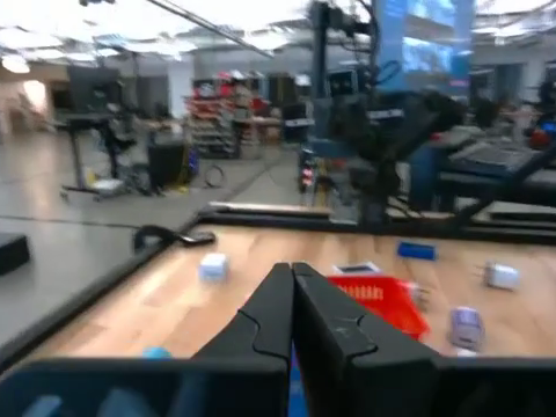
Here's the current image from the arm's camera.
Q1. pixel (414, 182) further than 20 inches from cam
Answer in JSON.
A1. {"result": true}

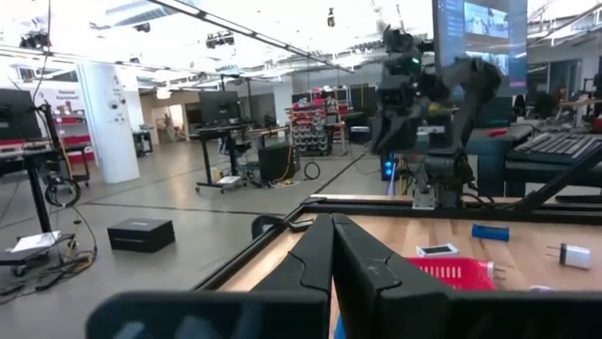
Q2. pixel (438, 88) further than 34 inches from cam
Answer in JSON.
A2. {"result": false}

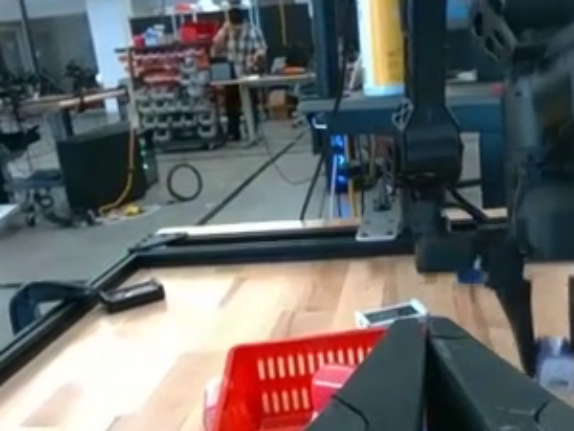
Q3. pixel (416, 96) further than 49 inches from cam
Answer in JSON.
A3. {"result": false}

